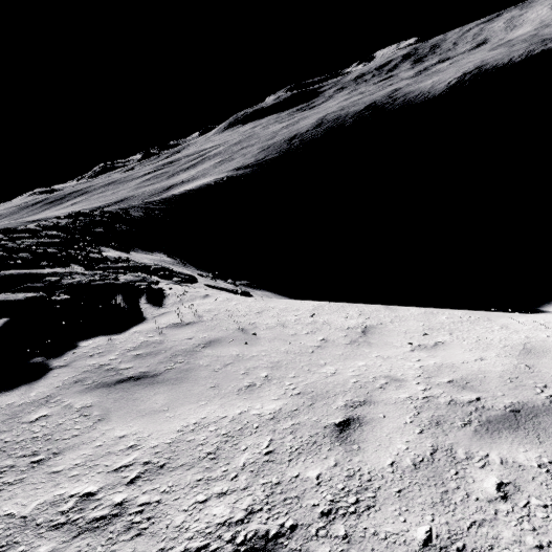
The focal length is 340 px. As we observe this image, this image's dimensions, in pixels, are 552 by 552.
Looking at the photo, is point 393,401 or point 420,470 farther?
point 393,401

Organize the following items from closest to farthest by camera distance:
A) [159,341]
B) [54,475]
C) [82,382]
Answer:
[54,475] → [82,382] → [159,341]

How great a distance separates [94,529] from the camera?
1.96 meters

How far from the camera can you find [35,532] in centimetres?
198

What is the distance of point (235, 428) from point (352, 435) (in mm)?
1032

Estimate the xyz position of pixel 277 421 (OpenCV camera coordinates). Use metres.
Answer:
(0.01, 1.33, 3.06)

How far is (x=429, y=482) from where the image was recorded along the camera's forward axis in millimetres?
2073

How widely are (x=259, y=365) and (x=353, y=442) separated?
2116 millimetres

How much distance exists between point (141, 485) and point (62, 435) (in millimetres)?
1457

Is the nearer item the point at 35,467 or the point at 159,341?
the point at 35,467

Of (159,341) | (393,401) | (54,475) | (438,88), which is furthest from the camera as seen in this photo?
(438,88)

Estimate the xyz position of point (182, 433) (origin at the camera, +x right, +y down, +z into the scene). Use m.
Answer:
(-0.85, 1.43, 3.03)

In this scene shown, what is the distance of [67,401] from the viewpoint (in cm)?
379

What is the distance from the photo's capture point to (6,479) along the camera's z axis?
2.58 m

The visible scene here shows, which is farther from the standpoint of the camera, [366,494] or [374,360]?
[374,360]

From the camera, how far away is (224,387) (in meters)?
4.01

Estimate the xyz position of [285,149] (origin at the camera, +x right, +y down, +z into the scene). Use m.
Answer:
(2.08, -28.67, 76.14)

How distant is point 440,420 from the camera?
2.78m

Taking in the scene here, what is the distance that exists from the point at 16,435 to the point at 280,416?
2.61 m

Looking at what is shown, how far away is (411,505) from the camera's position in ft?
6.25

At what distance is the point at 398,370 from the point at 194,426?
2418mm

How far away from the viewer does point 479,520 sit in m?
1.76

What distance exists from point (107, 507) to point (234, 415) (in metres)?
1.34
